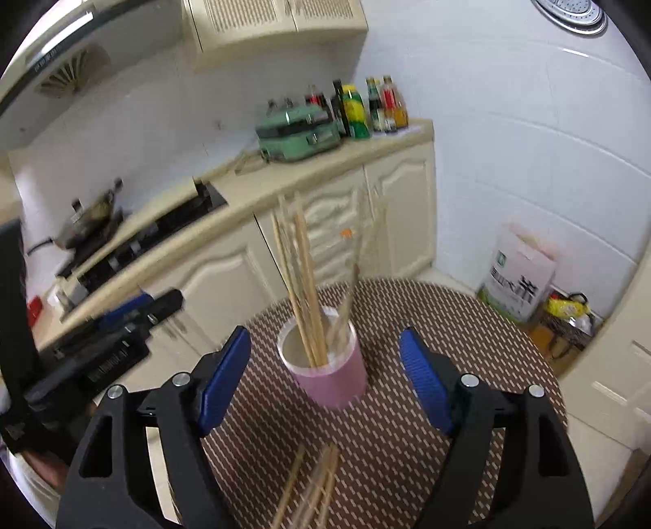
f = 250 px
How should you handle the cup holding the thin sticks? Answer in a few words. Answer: Grip gently, keep it upright
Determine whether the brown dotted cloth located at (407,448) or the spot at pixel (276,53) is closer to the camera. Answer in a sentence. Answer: The brown dotted cloth located at (407,448) is closer.
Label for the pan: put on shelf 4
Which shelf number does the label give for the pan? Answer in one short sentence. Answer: The label says the pan goes on shelf 4.
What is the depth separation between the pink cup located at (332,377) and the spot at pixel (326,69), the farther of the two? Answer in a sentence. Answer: That's about 80.8 cm.
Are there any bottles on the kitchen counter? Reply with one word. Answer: Yes
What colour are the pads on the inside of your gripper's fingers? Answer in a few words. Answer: Bright blue
